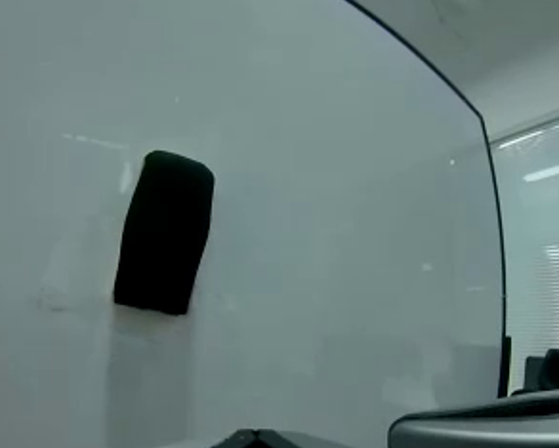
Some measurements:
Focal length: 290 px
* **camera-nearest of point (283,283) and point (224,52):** point (283,283)
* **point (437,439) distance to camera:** 9.1 cm
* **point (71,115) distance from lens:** 19.2 cm
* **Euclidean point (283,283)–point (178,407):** 13.6 cm
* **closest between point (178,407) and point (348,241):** point (178,407)
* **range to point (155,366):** 17.5 cm
